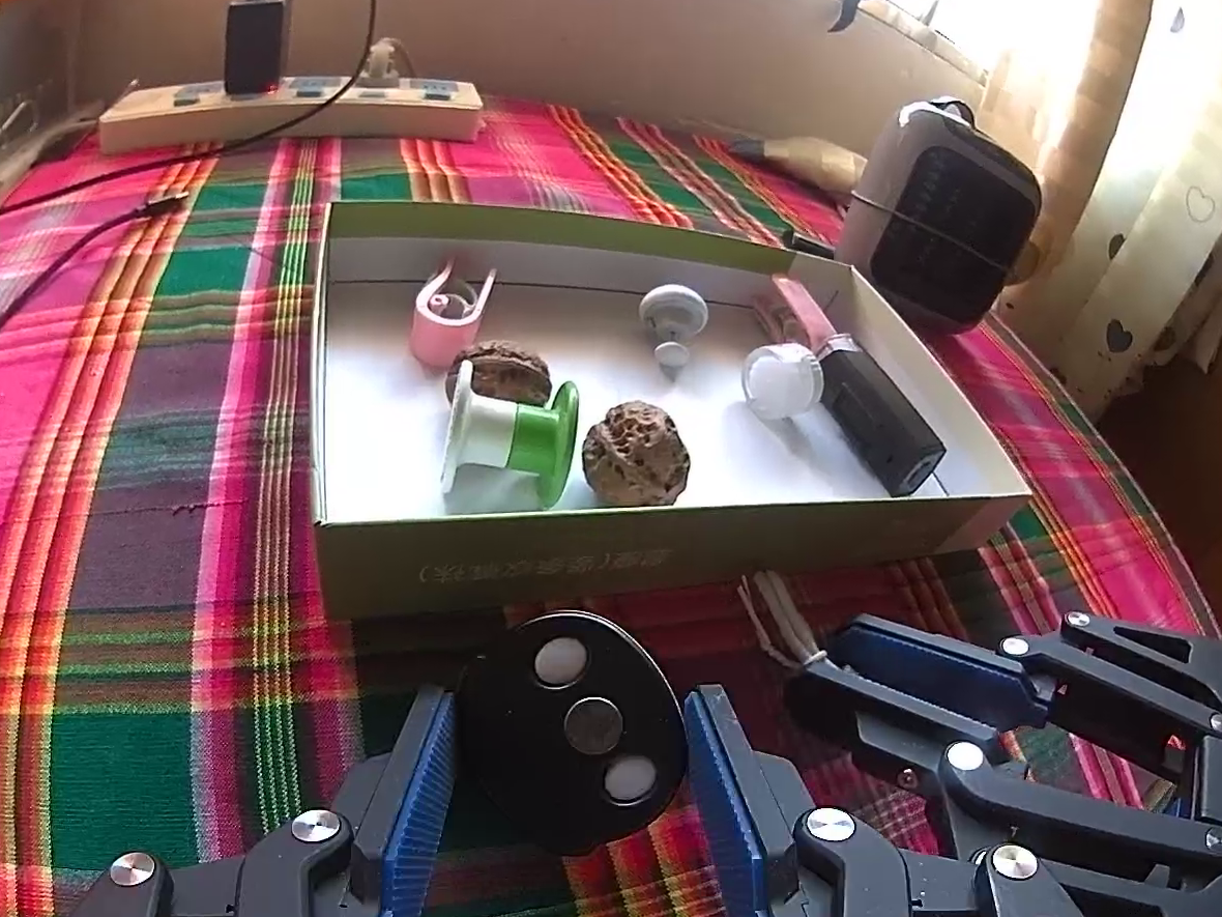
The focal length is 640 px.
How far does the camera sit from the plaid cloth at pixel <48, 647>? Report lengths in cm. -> About 11.5cm.
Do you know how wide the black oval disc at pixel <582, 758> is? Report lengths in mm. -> About 41mm.
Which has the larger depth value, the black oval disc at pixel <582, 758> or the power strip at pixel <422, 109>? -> The power strip.
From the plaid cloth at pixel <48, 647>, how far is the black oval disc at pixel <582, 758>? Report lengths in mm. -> About 129mm.
